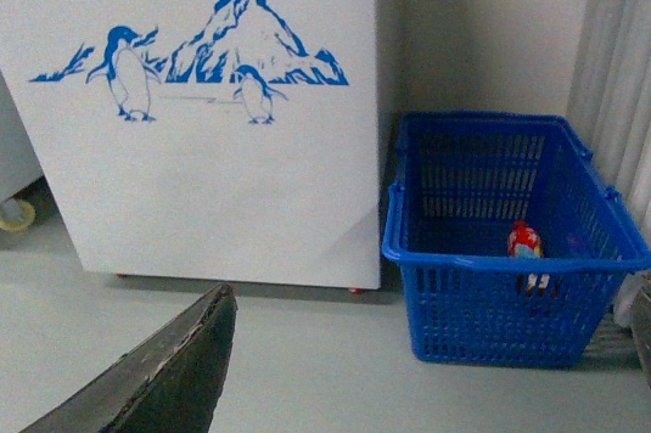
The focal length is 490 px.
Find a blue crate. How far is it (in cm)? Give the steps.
Pixel: (512, 303)
Edges: (385, 233), (647, 248)
Size in pixels = √((647 − 385)² + (248 − 233)²) = 262 px
Physical size ≈ 32.8 cm
Distance from the camera = focal length × physical size ÷ size in pixels = 490 × 32.8 ÷ 262 = 61.3 cm
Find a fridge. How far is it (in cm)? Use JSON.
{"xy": [195, 80], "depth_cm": 64.1}
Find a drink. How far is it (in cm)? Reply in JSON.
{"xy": [525, 240], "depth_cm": 88.5}
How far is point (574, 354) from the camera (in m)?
0.723
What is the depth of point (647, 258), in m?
0.576
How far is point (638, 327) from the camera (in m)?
0.098
